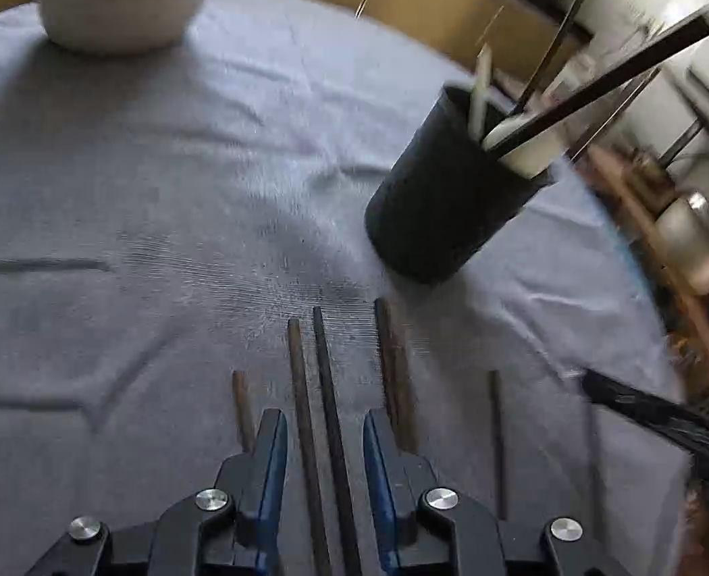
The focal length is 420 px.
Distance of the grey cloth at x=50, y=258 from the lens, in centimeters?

16.1

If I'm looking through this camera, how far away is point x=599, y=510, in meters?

0.225

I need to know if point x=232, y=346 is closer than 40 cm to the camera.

Yes

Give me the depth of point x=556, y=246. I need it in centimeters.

37.6

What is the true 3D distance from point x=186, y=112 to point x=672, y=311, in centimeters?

100.0

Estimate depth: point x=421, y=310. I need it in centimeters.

24.5

